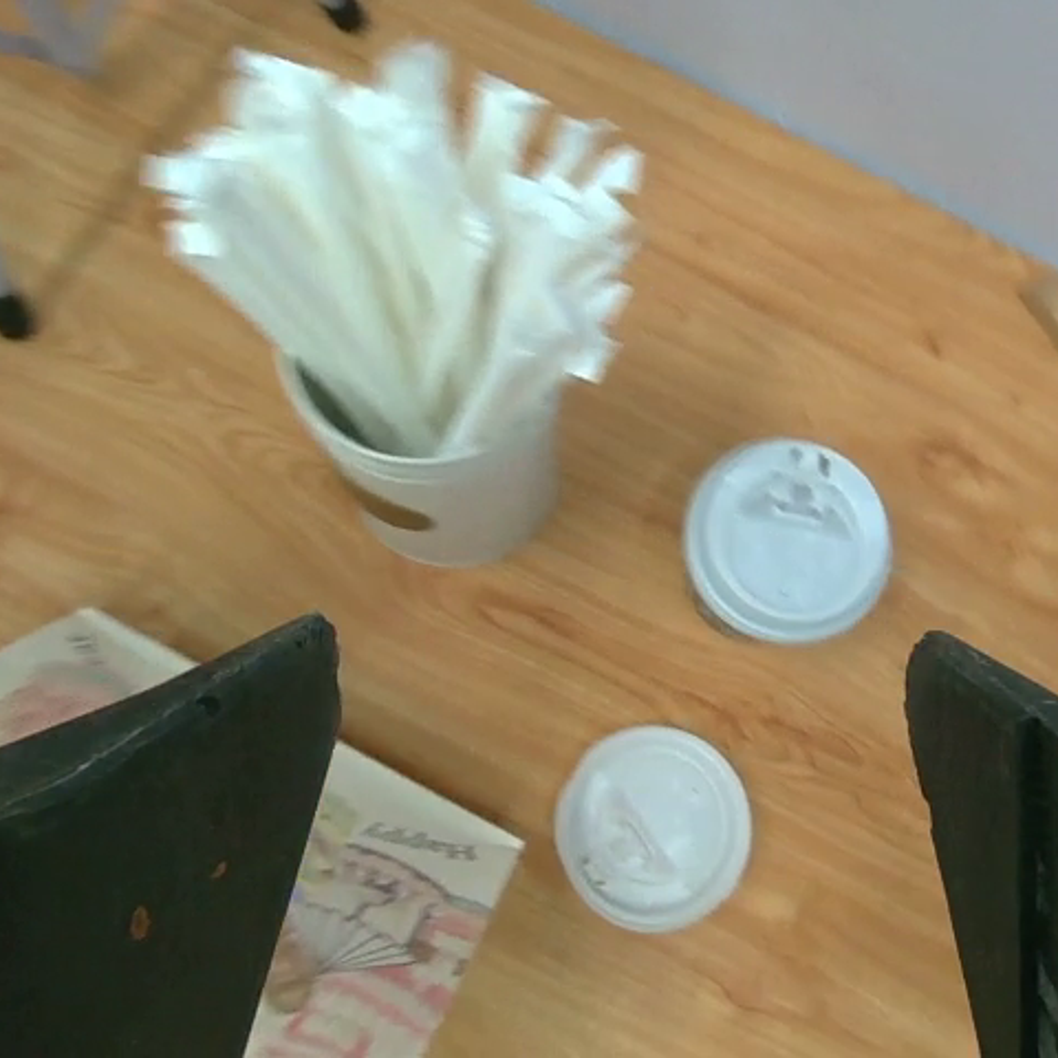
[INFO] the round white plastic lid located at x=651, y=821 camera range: 18 inches.
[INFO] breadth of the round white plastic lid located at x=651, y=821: 4 inches.
